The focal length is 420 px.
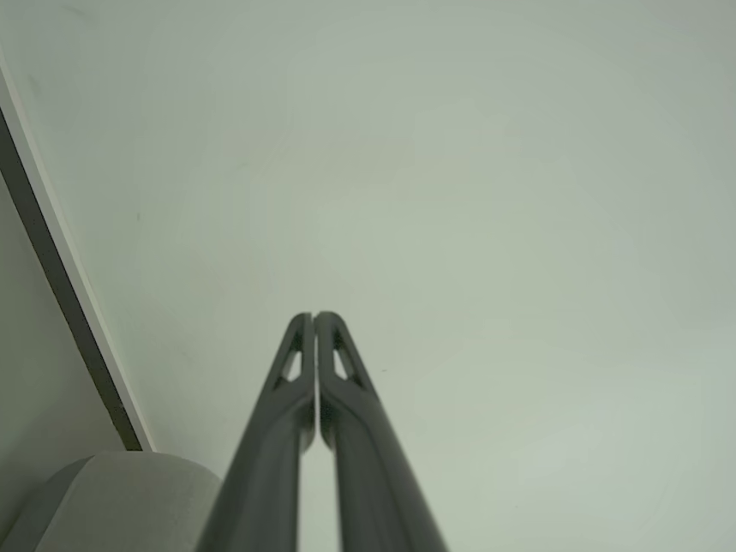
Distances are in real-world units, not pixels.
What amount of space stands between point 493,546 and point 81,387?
110.7 centimetres

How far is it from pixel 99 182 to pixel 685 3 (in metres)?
0.81

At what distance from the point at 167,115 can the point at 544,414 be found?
881 mm

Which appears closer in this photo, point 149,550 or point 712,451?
point 149,550

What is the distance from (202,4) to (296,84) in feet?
0.48

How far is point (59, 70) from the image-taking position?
20.14 inches

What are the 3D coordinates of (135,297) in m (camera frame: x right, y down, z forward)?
(-0.415, 0.038, 0.696)

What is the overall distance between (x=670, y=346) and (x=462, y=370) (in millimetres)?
373

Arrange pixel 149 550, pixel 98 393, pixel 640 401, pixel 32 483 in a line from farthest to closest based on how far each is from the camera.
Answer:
pixel 640 401 > pixel 98 393 > pixel 32 483 > pixel 149 550

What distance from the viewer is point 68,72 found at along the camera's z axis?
51.4 centimetres

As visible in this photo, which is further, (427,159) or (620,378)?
(620,378)

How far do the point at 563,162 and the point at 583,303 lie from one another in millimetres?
258

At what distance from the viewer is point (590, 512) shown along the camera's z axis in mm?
1078

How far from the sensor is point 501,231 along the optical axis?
68.6cm

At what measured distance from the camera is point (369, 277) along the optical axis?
2.321 ft

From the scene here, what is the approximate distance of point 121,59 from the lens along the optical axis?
1.687 ft

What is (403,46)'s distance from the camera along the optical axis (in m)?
0.55

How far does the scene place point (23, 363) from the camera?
58.7 cm

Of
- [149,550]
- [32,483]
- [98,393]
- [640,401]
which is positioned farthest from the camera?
[640,401]

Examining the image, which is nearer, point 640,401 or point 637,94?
point 637,94

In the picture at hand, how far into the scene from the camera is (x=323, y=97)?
0.56 m

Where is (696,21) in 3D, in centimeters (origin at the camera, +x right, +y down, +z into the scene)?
(40.3, -31.3, 56.4)

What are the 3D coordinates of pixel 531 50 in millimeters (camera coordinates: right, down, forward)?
(203, -284, 563)
